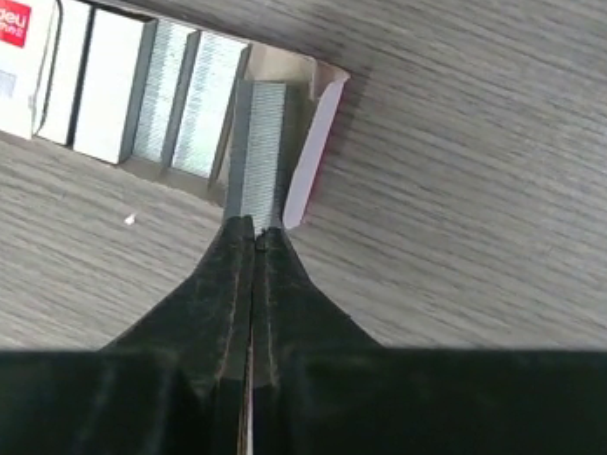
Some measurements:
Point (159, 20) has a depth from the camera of 15.3 centimeters.
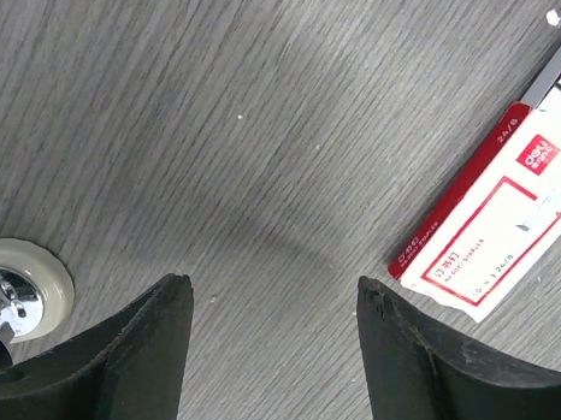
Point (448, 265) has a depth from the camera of 15.7 centimeters.
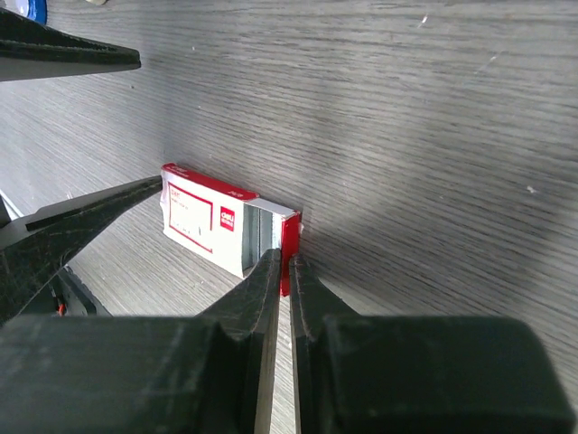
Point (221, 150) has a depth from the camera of 16.7 centimeters.
